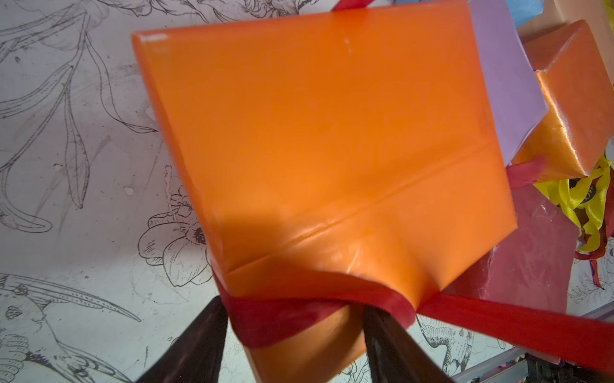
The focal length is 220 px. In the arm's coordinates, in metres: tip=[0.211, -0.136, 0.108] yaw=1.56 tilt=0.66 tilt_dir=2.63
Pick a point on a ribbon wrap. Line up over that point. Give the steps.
Ribbon wrap: pixel (283, 318)
Going straight down, the gripper lands at: (296, 309)
Offset right in the image: about -0.010 m
Offset up in the image: about 0.004 m
Image right, in the arm's axes = (cos(yaw), sin(yaw)) = (cos(1.56), sin(1.56)) = (0.011, 1.000)
Image up, in the arm's axes = (-sin(yaw), cos(yaw)) = (-1.000, 0.011)
Move = offset right * image right + offset up * image up = -0.010 * (0.011, 1.000) + 0.004 * (-1.000, 0.011) = (-0.004, -0.010) m
New position = tip + move = (0.211, -0.136) + (-0.004, -0.010) = (0.207, -0.146) m
Length of the move = sqrt((-0.004)^2 + (-0.010)^2) = 0.011 m
Lined up to begin with (within 0.02 m)? 0.011 < 0.02, so yes
